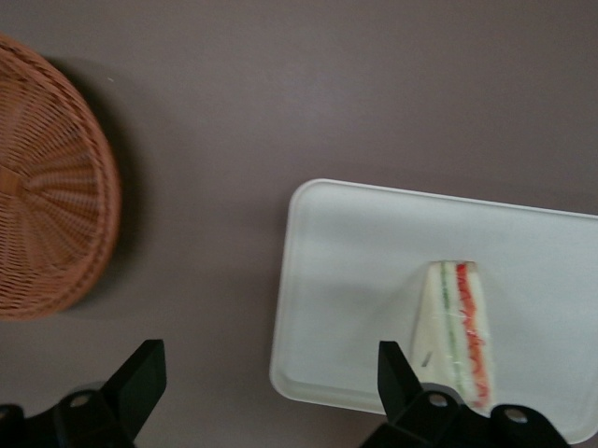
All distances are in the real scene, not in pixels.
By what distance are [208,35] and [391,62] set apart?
184mm

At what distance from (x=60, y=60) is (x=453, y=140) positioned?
1.360ft

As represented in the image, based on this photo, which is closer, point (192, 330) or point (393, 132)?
point (393, 132)

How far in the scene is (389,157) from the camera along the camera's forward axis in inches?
14.56

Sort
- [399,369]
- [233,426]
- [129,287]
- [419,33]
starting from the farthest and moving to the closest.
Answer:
[233,426] > [129,287] > [419,33] > [399,369]

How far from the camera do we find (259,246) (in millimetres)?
404

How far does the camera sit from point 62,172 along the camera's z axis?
0.39m

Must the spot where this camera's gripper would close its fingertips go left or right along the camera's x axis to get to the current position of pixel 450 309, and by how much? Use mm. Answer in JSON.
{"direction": "right", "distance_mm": 159}

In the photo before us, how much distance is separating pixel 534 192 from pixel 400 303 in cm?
17.8

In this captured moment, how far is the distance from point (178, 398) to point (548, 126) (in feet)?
1.70

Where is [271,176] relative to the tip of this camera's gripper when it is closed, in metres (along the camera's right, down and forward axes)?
(-0.020, -0.108, 0.222)

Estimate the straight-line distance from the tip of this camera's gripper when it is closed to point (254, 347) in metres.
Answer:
0.29

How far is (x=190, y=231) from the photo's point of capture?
407 mm

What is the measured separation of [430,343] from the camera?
1.186ft

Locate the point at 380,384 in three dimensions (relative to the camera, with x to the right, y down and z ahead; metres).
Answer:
(0.031, 0.061, 0.142)

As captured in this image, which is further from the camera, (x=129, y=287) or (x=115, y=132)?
(x=129, y=287)

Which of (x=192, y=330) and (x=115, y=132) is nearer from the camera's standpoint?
(x=115, y=132)

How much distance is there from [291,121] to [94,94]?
213mm

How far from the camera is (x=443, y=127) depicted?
1.176 feet

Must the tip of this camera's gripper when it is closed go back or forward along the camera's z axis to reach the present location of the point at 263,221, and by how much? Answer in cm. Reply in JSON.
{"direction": "forward", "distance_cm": 23.3}

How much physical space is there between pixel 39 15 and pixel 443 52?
40.7cm

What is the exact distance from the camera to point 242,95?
0.37 m

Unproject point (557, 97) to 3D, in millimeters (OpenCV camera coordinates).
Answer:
(244, -126, 344)

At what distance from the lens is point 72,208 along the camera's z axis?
0.40 m

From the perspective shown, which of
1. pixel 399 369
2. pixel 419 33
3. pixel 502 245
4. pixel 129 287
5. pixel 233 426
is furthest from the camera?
pixel 233 426

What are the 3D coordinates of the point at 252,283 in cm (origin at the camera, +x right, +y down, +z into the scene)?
(-5.6, 6.2, 41.4)

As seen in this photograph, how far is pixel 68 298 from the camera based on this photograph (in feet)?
1.23
